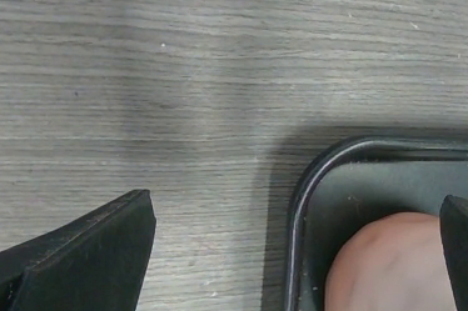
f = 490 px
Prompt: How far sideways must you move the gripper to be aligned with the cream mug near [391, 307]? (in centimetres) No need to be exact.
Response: 4 centimetres right

